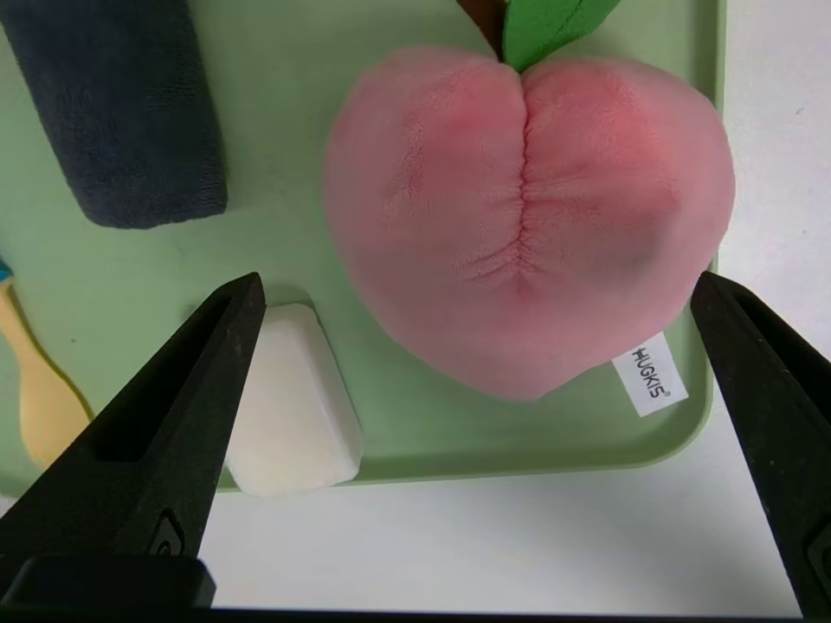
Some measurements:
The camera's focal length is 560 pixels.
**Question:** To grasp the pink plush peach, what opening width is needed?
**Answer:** 11.5 cm

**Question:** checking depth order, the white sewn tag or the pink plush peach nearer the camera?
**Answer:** the pink plush peach

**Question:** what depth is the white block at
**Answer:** 24.9 cm

